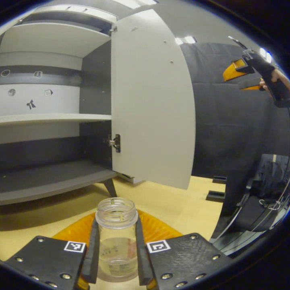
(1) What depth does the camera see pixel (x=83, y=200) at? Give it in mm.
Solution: 422
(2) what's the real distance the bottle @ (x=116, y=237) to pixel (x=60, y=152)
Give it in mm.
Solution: 528
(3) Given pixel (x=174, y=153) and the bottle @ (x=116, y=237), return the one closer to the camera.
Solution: bottle @ (x=116, y=237)
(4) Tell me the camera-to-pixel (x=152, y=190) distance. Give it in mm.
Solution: 561
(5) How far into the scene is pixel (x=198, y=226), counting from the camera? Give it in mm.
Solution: 308
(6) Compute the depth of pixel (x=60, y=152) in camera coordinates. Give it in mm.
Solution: 476
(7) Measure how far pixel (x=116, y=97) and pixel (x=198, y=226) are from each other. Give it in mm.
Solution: 544
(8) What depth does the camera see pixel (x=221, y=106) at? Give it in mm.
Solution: 815
